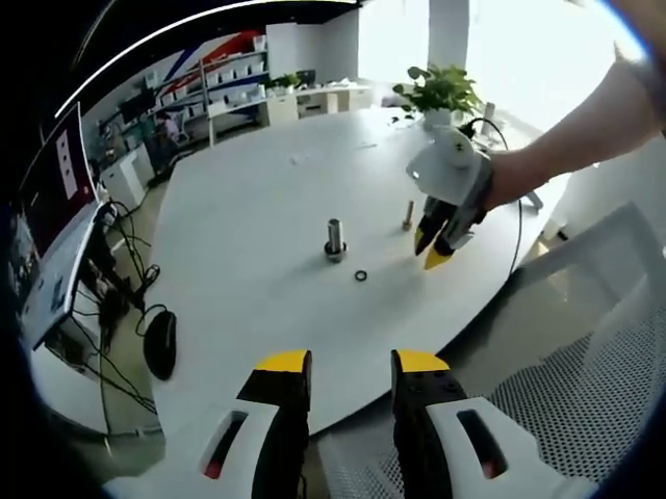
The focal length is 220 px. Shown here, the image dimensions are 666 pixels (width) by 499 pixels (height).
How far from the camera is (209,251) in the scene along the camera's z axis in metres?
0.367

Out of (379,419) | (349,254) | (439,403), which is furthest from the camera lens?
(349,254)

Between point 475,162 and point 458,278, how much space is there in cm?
19.9

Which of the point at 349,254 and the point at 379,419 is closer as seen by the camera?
the point at 379,419

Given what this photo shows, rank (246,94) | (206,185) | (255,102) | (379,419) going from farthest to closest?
(246,94)
(255,102)
(206,185)
(379,419)

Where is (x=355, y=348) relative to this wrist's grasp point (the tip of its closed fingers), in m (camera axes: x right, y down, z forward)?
(0.012, 0.065, 0.128)

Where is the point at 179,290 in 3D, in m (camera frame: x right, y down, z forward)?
(-0.299, 0.065, 0.305)

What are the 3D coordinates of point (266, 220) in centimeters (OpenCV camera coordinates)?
(-16.2, -6.7, 42.0)

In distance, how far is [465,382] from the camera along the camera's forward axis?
213 millimetres

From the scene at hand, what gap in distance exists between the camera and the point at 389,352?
24.7 cm

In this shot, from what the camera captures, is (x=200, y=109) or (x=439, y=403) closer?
(x=439, y=403)

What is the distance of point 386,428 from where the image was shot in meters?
0.187

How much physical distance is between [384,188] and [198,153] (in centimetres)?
94.4

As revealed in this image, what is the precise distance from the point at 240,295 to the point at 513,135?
6.370 feet

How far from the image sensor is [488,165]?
18.6cm

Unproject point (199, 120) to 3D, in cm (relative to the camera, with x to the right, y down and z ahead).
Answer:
(-322.4, -291.4, 331.5)

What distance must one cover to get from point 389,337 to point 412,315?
4.5 centimetres

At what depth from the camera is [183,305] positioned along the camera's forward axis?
0.286 m

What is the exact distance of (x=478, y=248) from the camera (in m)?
0.361

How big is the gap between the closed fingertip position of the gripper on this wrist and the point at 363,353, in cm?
14.4

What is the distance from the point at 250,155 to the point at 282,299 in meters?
0.627

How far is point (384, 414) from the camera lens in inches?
7.91

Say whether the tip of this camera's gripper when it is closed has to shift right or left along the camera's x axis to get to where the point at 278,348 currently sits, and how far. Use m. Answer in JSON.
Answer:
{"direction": "left", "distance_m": 0.085}

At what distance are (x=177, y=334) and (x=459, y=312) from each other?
42.7cm

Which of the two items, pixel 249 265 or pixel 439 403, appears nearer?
pixel 439 403

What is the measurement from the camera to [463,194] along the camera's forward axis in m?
0.200

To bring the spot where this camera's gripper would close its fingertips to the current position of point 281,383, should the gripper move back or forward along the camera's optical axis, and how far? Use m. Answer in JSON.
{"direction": "back", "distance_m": 0.047}
